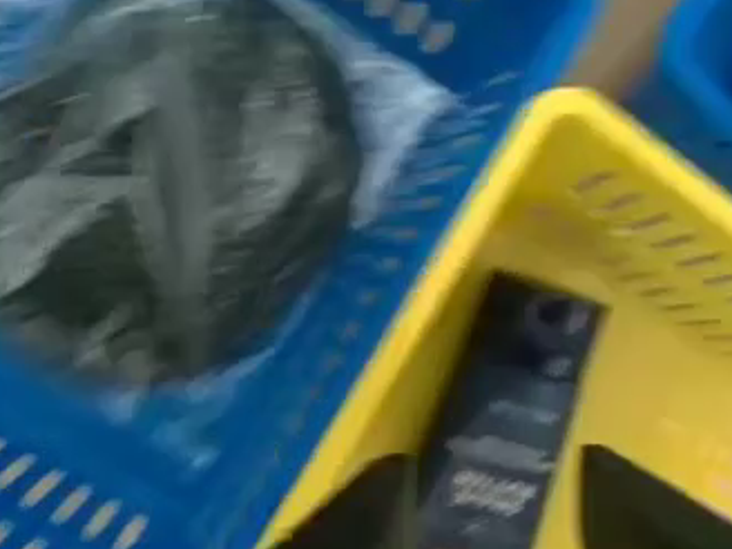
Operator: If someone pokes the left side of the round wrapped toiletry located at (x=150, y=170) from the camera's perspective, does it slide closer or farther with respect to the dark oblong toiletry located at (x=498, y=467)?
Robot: closer
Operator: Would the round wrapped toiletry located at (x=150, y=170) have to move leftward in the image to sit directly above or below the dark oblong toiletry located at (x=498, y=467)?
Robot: no
